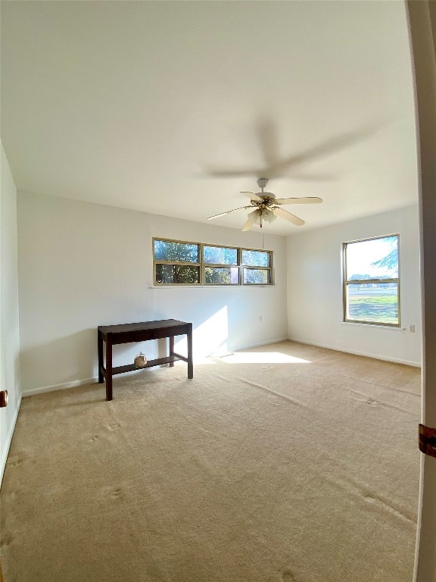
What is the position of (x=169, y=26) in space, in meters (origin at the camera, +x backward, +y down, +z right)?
(-1.14, -1.22, -0.23)

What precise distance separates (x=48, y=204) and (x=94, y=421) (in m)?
2.62

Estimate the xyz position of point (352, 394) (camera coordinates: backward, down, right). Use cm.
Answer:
(-286, 120, 156)

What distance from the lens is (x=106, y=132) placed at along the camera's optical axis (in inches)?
74.2

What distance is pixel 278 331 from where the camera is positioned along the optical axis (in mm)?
5684

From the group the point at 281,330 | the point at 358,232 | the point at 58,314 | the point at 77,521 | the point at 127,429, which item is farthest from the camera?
the point at 281,330

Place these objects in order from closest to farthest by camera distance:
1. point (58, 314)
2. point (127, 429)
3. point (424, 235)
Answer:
point (424, 235) → point (127, 429) → point (58, 314)

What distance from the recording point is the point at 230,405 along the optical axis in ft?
8.66

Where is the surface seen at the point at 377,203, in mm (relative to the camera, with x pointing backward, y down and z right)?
(-3582, -1269, 2313)

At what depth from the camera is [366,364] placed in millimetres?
3951

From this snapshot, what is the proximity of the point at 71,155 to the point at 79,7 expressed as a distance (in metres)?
1.32

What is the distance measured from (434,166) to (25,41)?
1.83 meters

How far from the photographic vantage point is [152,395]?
2887 mm

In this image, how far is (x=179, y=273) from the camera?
4.24 metres

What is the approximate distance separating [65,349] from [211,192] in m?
2.71

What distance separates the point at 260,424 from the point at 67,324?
2627 millimetres

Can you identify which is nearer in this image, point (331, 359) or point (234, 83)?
point (234, 83)

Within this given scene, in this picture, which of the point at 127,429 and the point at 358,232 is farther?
the point at 358,232

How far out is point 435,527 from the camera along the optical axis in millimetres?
488

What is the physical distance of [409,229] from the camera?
12.4ft

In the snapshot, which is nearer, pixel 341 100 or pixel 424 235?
pixel 424 235

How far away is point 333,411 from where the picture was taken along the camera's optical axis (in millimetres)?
2471

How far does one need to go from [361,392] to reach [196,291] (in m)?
2.79
